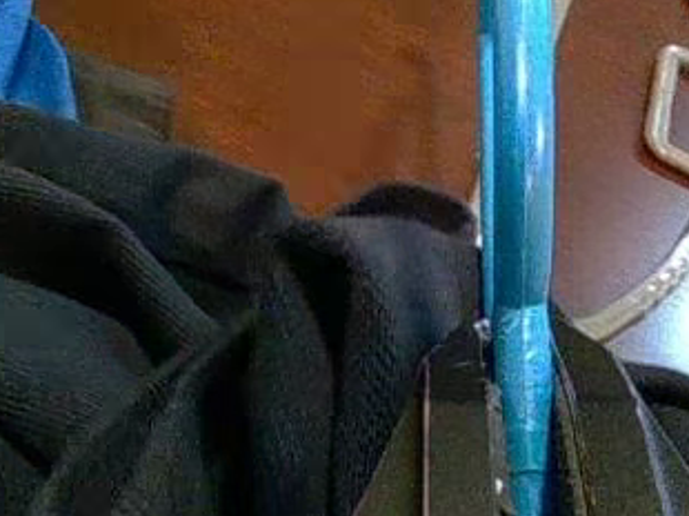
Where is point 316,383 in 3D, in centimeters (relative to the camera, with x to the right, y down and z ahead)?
(-0.3, 1.5, 10.9)

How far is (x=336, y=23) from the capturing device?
0.317 m

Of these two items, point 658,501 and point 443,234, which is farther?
point 443,234

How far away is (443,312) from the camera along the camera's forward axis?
11.2 centimetres

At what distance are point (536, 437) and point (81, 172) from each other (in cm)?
13.1

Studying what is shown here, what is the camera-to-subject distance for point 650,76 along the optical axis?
14.16 inches

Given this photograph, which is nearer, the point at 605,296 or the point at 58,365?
the point at 58,365

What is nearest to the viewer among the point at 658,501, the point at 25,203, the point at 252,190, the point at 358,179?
the point at 658,501

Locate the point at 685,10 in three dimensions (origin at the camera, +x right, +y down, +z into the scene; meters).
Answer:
(0.162, -0.118, 0.408)

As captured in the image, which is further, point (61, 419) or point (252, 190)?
point (252, 190)

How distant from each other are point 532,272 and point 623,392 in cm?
1.4

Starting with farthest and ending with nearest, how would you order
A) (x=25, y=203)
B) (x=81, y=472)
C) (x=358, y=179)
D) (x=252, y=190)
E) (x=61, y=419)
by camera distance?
1. (x=358, y=179)
2. (x=252, y=190)
3. (x=25, y=203)
4. (x=61, y=419)
5. (x=81, y=472)

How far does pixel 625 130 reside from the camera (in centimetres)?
33.0

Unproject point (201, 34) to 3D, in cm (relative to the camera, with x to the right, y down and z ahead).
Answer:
(-4.5, -7.2, 29.1)

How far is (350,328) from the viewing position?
109mm

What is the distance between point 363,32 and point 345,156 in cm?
6.8

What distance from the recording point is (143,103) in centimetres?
24.1

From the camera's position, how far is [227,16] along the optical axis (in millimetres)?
302

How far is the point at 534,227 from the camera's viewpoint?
0.086m

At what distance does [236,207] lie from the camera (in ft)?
0.665

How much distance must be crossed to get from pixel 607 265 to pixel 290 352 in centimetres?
19.2

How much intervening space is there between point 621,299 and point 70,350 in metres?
0.180

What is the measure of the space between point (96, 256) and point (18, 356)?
1.41 inches
